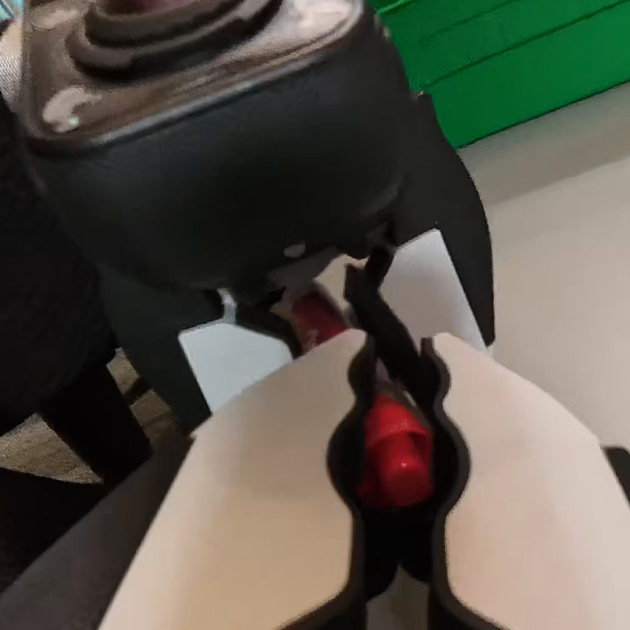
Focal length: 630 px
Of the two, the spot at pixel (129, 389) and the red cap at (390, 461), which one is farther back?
spot at pixel (129, 389)
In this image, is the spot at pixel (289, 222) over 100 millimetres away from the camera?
no
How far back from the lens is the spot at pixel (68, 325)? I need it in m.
0.315
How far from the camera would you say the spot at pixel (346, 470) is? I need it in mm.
98
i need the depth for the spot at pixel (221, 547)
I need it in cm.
7.8
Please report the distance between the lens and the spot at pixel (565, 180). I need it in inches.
13.9
